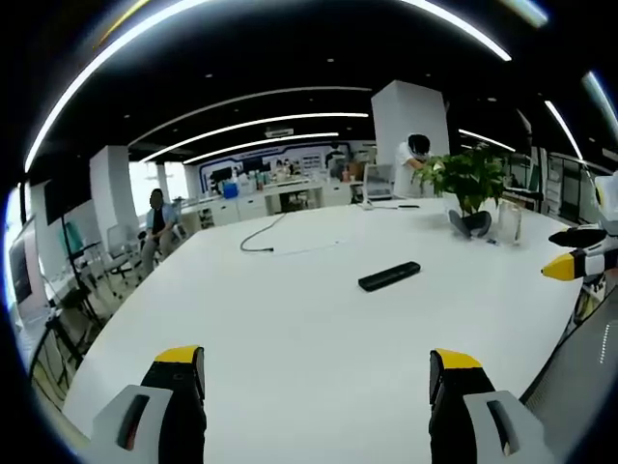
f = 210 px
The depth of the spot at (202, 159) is 4.64 meters.
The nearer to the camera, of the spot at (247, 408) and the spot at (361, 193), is the spot at (247, 408).
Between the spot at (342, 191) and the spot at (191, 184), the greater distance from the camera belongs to the spot at (191, 184).
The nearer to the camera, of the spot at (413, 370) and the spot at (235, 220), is the spot at (413, 370).
